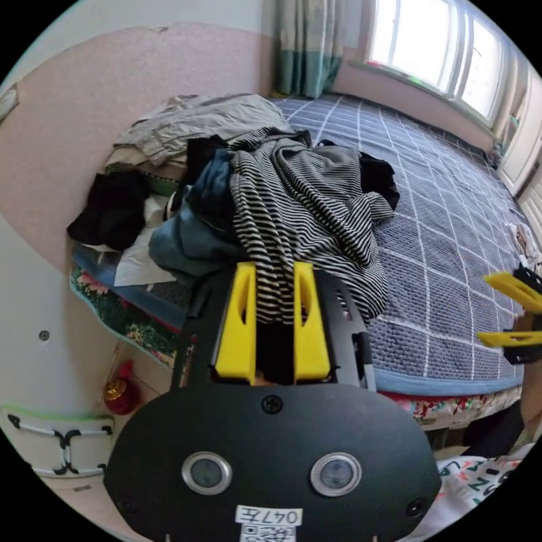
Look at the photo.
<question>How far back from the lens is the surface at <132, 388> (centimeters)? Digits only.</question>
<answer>51.5</answer>
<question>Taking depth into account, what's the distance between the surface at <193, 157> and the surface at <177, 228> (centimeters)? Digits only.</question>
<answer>18.6</answer>
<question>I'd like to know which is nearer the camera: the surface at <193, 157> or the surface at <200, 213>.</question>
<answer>surface at <200, 213></answer>
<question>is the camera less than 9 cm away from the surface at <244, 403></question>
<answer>Yep.</answer>
